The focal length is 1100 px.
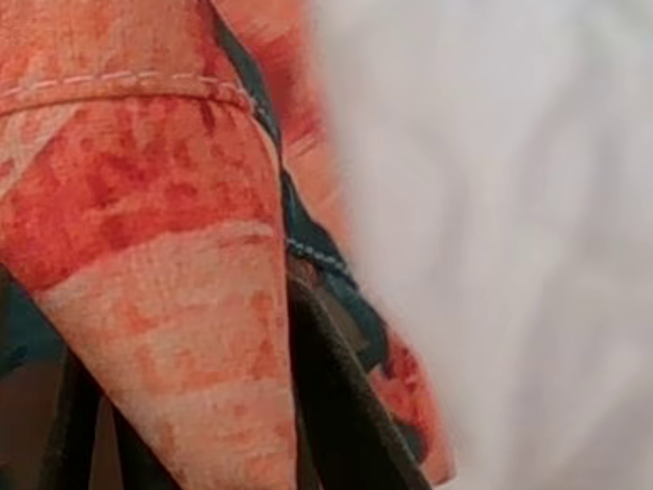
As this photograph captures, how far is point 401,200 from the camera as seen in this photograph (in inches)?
12.42

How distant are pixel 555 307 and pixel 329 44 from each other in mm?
105

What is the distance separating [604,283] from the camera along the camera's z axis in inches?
11.78

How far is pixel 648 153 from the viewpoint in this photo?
31.2 cm

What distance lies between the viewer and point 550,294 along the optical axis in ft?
0.98

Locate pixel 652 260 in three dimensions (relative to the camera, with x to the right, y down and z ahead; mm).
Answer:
(81, 5, 300)

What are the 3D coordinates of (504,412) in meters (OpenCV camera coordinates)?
(0.044, 0.044, 0.289)

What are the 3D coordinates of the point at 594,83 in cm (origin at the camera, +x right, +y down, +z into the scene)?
(7.1, -4.4, 32.3)

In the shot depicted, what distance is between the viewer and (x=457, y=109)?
12.79 inches

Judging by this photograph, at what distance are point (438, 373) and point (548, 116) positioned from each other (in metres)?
0.08

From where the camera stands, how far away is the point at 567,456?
283 mm

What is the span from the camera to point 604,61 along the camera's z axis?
1.067 feet

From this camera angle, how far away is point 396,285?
12.01 inches

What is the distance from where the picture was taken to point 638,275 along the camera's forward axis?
0.980 feet

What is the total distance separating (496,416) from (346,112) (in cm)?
9.9
